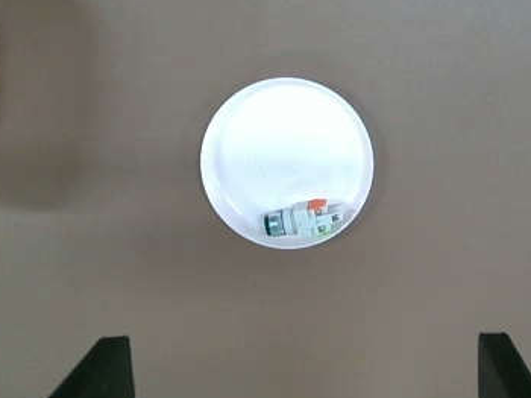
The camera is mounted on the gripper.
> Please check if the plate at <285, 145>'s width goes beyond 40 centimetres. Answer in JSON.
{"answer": false}
